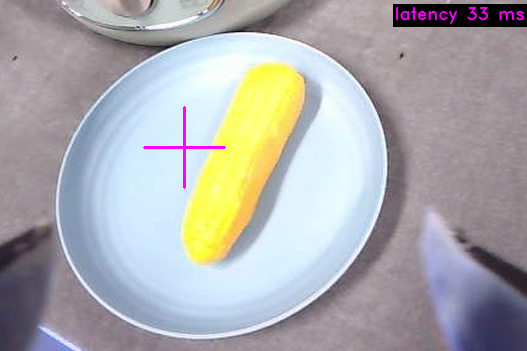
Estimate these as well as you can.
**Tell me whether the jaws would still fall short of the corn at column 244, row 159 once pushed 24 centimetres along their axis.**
Nope

